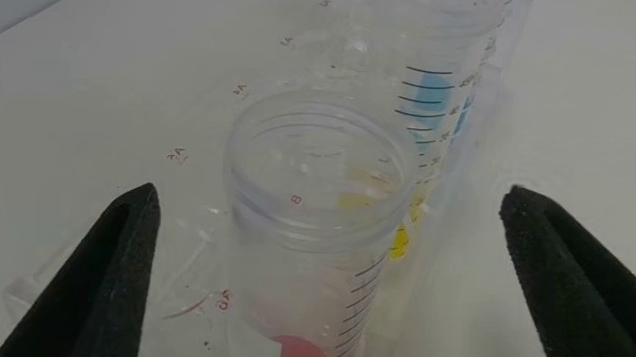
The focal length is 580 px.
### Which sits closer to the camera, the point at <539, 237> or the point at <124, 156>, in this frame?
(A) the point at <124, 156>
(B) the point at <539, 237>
(B) the point at <539, 237>

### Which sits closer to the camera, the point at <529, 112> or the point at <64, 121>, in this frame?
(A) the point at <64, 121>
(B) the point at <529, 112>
(A) the point at <64, 121>

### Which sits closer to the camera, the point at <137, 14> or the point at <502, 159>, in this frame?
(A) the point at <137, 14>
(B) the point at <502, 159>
(B) the point at <502, 159>

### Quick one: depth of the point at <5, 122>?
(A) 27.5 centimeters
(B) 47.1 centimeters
(A) 27.5 centimeters

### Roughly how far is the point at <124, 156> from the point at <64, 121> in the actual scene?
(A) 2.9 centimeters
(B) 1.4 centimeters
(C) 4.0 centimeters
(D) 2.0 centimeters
(C) 4.0 centimeters

